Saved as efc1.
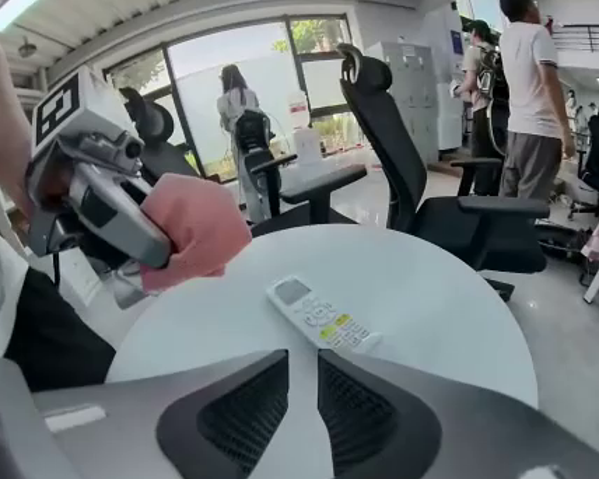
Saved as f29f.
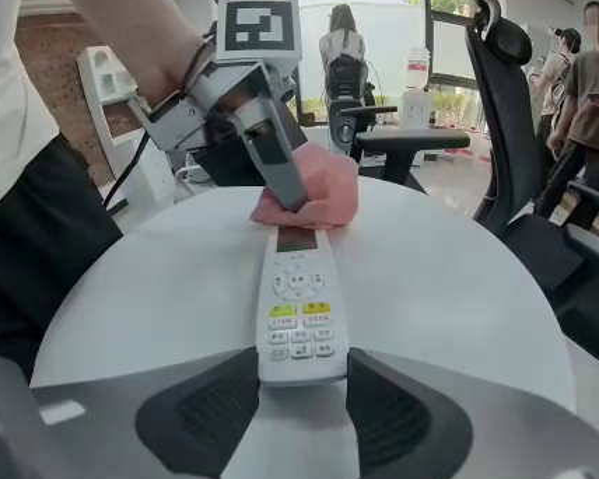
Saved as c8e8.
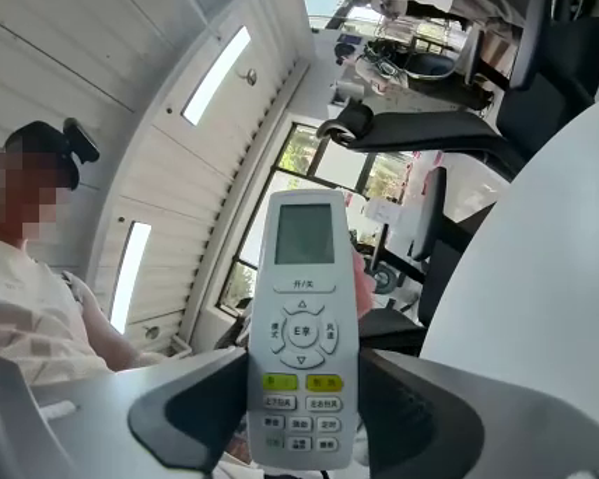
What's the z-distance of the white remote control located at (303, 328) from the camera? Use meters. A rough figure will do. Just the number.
0.1
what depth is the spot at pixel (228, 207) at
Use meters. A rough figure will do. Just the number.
3.3
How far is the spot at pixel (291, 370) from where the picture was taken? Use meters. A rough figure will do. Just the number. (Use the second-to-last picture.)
0.1
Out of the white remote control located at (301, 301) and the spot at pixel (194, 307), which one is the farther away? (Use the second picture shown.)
spot at pixel (194, 307)
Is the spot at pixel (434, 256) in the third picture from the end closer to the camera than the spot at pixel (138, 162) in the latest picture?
yes
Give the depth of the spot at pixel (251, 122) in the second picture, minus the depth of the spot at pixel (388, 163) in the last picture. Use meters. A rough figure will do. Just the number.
-3.1
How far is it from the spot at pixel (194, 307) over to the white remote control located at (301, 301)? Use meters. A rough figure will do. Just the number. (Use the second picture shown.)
0.1
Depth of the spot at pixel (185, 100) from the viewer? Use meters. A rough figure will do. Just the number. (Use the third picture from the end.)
2.5
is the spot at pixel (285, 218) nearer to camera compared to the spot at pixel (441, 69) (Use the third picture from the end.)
yes
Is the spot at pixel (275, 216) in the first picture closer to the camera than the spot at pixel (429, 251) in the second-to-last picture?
no
